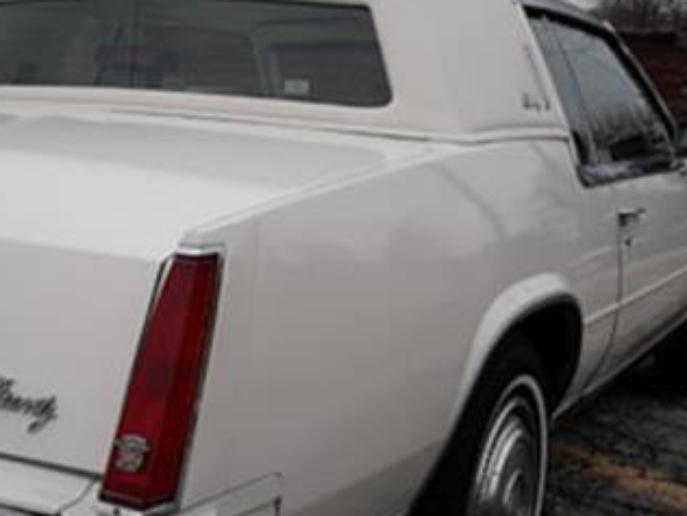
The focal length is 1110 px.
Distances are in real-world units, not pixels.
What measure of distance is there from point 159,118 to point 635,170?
1.57m

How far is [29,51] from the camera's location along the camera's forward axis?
312 centimetres

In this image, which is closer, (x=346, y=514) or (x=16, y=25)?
(x=346, y=514)

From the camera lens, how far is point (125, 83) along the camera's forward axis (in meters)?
2.89

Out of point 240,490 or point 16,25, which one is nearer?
point 240,490

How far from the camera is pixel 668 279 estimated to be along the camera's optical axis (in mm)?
3915

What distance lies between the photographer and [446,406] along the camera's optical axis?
2181 millimetres

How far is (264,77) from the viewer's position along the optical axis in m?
2.76

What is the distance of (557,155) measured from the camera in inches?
112

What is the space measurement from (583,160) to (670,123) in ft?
4.36

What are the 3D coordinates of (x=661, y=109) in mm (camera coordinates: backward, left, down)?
(-4223, -1169, -548)

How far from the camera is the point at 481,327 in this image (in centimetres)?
227

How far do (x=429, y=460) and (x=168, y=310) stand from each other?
2.63ft

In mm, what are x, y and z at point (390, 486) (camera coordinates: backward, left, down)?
(-2059, -84, 420)

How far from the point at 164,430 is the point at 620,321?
209 centimetres

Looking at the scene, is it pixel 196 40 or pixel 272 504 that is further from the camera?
pixel 196 40

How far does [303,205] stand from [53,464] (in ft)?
1.85

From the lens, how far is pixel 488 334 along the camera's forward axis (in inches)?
90.2

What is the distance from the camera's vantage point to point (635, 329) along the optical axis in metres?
3.63

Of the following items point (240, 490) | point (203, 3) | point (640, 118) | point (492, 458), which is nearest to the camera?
point (240, 490)

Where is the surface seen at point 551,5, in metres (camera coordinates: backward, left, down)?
(-3.38, -0.62, -0.76)

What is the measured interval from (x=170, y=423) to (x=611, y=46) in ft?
9.46

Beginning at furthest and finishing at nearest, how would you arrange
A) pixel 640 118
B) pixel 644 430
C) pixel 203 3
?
pixel 644 430, pixel 640 118, pixel 203 3
